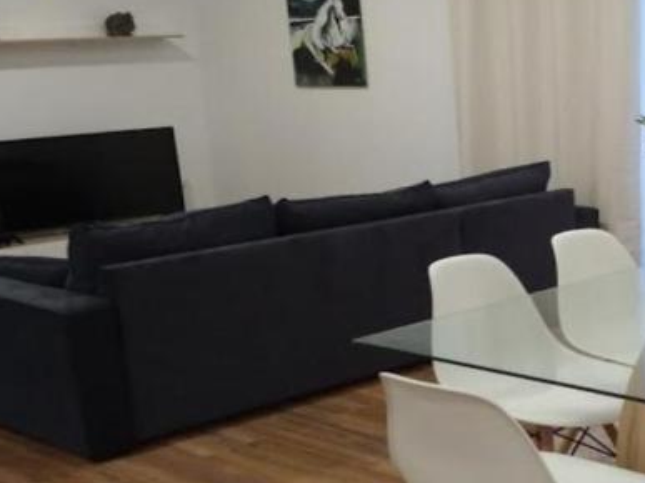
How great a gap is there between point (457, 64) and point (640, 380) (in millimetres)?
3936

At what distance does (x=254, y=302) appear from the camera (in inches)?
161

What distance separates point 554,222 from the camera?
195 inches

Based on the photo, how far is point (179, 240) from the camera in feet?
13.0

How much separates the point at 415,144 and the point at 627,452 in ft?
13.0

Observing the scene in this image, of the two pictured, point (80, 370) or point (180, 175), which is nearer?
point (80, 370)

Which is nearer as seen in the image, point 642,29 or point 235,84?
point 642,29

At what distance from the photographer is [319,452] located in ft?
12.6

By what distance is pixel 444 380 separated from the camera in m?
2.86

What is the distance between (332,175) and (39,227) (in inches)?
72.0

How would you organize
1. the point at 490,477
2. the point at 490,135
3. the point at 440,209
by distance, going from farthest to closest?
the point at 490,135 → the point at 440,209 → the point at 490,477

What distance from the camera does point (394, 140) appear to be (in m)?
6.53

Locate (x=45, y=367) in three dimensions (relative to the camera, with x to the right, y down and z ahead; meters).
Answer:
(-0.95, 0.44, 3.92)

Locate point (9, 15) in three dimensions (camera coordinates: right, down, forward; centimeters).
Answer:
(-191, -139, 705)

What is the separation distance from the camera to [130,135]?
24.0 feet

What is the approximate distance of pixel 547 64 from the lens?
548 cm

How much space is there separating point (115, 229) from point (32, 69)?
11.8 feet

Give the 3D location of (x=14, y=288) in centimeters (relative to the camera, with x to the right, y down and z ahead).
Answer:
(-112, 18, 415)

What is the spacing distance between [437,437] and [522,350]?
631 mm

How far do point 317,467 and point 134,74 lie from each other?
452 centimetres

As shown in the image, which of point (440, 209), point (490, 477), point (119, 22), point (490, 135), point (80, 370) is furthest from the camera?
point (119, 22)

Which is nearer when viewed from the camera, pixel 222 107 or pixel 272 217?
pixel 272 217

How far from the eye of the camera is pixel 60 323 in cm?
377
